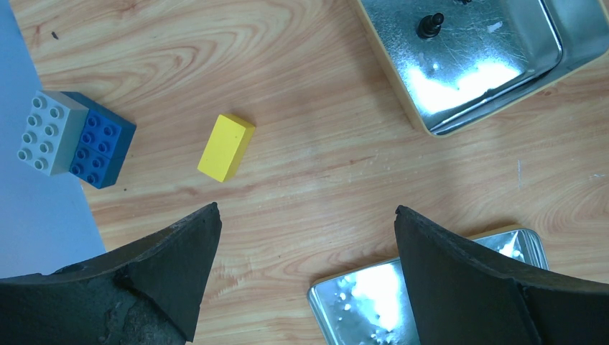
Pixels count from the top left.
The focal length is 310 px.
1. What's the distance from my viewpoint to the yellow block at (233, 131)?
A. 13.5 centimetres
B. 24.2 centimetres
B.
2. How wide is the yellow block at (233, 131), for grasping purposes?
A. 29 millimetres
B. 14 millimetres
A.
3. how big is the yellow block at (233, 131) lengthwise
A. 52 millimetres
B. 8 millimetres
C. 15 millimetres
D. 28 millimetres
A.
